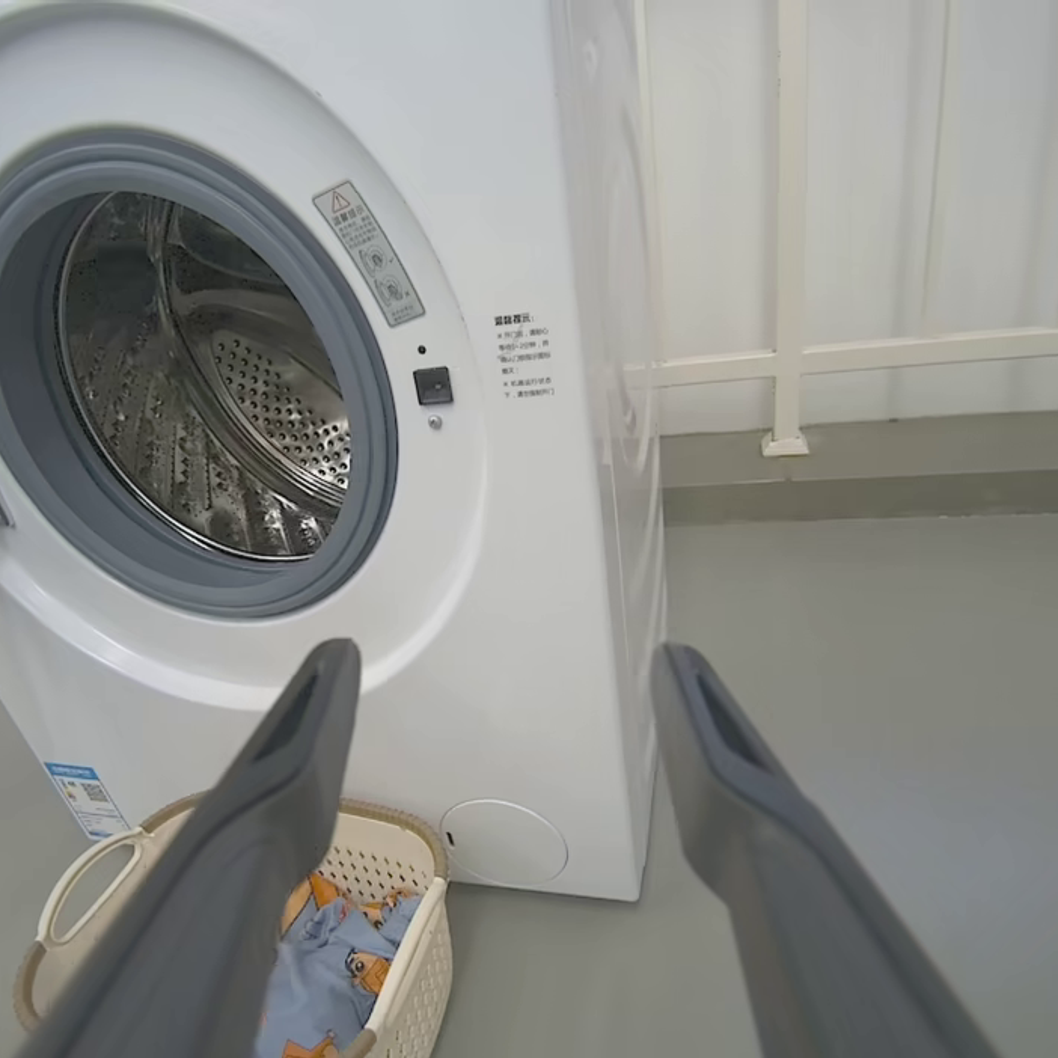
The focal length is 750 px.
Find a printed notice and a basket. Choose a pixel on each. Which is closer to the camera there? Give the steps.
Printed notice: at (339, 205), depth ≈ 40.7 cm
Basket: at (386, 849), depth ≈ 58.8 cm
Depths: 40.7 < 58.8
Answer: printed notice
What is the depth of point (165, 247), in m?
0.729
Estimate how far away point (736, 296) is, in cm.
114.9
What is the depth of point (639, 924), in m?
0.604
